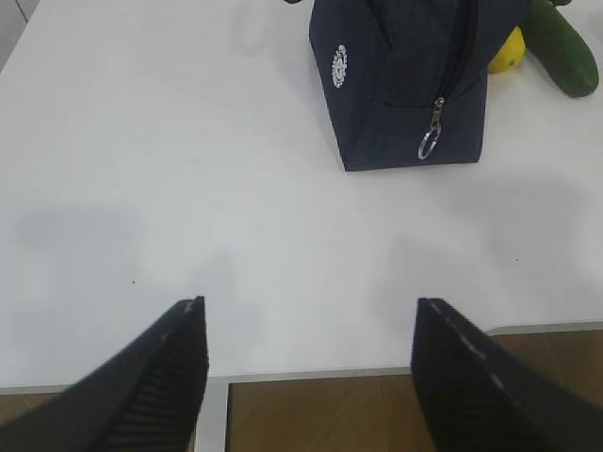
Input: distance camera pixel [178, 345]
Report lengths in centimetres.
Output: 9.8
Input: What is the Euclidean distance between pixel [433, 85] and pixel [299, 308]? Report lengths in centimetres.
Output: 19.4
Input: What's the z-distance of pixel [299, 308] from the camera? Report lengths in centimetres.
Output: 35.2
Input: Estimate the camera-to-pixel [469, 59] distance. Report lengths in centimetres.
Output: 32.4
